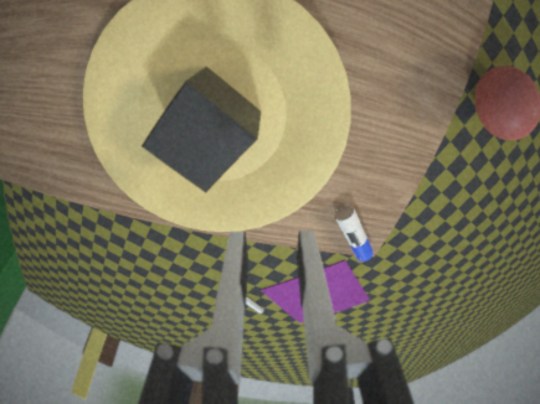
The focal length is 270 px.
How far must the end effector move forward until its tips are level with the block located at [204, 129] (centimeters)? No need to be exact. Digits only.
5
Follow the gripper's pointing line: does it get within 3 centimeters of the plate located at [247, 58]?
No
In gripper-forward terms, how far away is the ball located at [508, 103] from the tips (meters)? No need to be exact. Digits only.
0.05
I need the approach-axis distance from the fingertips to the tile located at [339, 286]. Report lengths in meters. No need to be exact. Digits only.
0.10
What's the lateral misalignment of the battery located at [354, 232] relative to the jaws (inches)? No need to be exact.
3 right
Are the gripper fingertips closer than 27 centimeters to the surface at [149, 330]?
No
